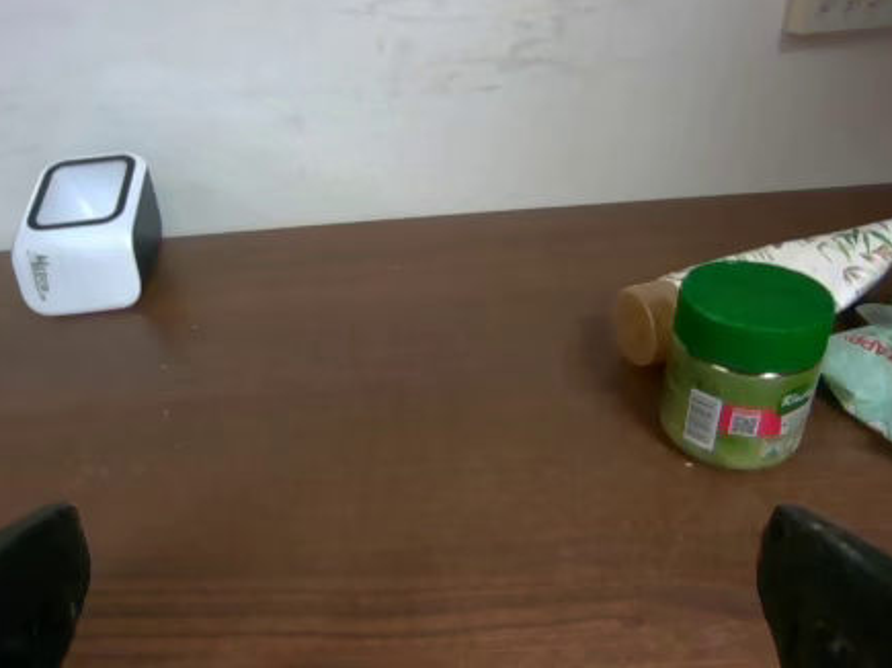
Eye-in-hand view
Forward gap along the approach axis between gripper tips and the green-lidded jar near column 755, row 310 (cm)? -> 19.5 centimetres
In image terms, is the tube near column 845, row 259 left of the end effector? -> no
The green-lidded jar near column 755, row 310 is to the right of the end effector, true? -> yes
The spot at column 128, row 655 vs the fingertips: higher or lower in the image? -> lower
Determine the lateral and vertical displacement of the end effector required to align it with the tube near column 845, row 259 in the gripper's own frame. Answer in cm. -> right by 26.5 centimetres; down by 7.7 centimetres
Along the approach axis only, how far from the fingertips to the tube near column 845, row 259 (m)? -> 0.312 metres
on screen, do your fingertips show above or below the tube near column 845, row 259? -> below
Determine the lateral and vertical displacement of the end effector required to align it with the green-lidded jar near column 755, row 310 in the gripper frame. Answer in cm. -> right by 15.0 centimetres; down by 5.7 centimetres
